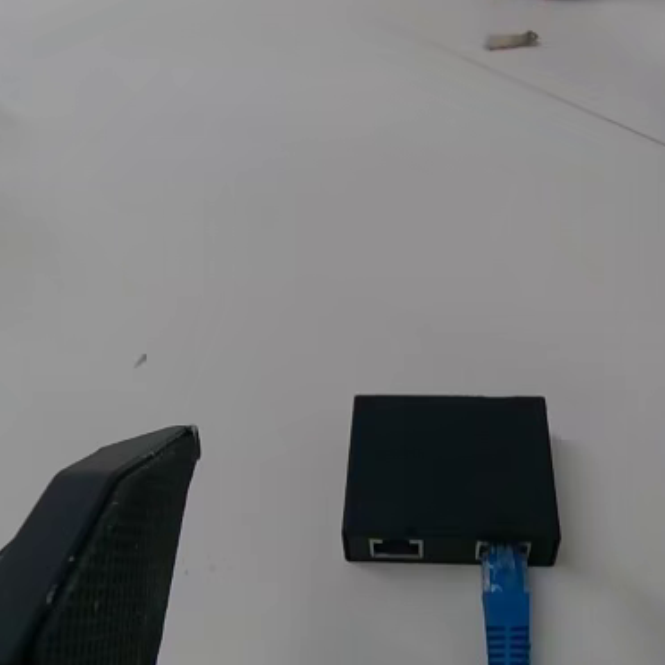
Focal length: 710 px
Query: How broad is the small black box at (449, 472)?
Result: 51 mm
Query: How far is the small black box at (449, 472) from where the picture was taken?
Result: 178 mm
